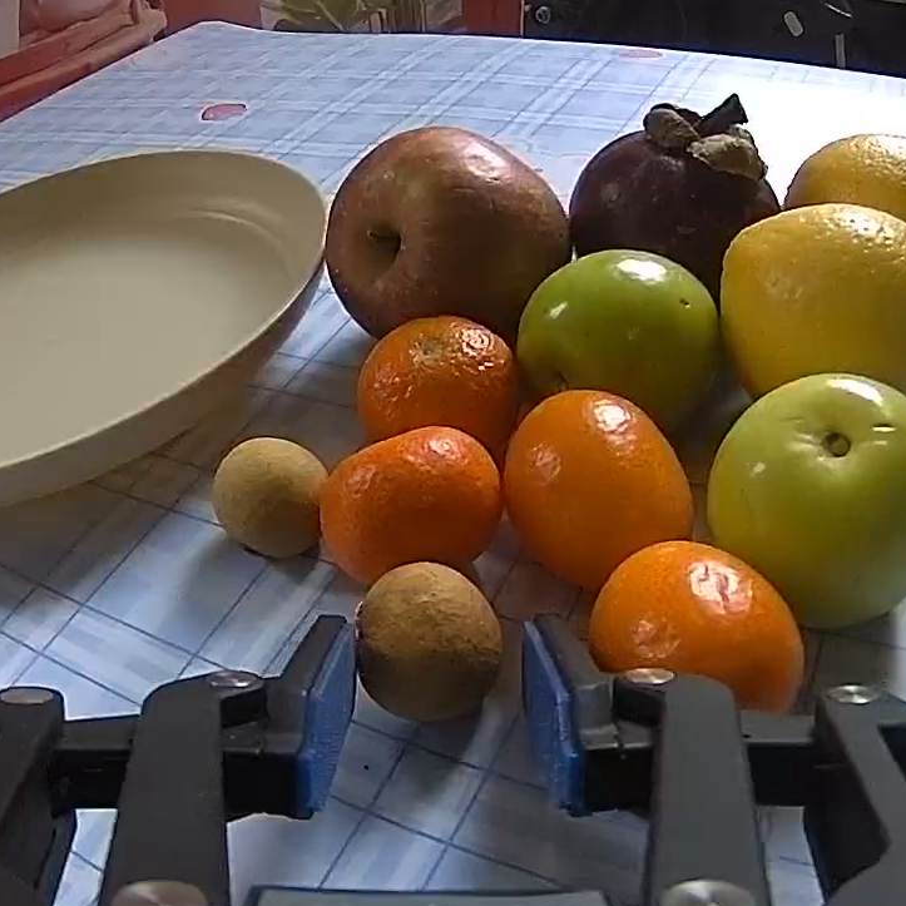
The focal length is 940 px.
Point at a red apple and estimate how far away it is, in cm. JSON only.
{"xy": [441, 221], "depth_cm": 22.5}
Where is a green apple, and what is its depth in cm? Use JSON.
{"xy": [831, 475], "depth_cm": 15.3}
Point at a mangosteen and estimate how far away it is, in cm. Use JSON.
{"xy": [678, 187], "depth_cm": 22.7}
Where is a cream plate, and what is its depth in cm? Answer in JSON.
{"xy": [87, 311], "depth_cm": 30.6}
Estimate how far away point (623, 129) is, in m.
0.384
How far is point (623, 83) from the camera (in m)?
0.433
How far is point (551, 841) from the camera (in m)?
0.146
